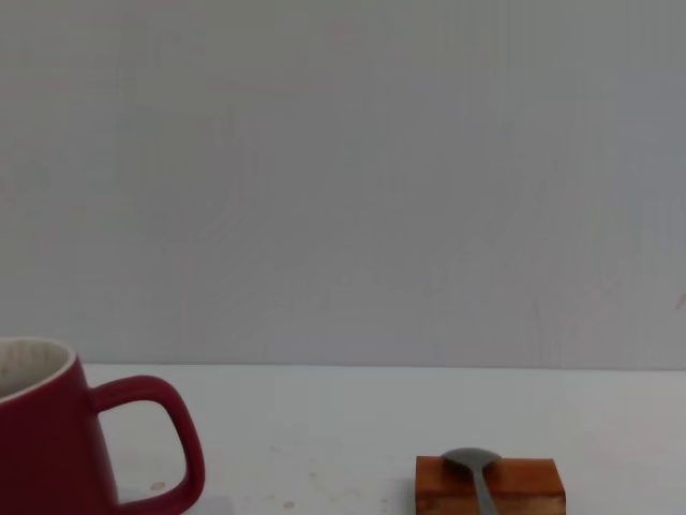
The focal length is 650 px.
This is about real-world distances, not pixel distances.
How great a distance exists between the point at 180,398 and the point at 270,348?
0.198 meters

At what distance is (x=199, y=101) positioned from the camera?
0.411 meters

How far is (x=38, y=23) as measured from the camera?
40.8cm

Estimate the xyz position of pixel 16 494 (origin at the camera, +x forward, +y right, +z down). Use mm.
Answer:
(202, -103, 72)

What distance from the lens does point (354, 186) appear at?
0.415 m

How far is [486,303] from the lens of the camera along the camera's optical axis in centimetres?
42.8

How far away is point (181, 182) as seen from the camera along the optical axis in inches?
16.85

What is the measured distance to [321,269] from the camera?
434 mm

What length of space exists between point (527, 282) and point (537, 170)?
0.240 feet

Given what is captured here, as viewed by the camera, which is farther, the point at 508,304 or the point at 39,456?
the point at 508,304

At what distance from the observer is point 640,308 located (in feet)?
1.370

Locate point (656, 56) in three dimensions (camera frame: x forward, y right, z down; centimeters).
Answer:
(37.4, 17.5, -11.6)

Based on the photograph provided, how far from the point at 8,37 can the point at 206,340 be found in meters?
0.234

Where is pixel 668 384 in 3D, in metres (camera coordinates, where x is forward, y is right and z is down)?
(0.406, 0.197, 0.078)

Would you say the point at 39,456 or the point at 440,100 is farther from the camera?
the point at 440,100

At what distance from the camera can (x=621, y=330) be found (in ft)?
1.387

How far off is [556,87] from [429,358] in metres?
0.192

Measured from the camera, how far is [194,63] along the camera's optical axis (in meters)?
0.404

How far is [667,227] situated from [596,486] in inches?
7.12

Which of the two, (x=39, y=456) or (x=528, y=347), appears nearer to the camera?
(x=39, y=456)

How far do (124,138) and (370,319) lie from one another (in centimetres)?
20.0
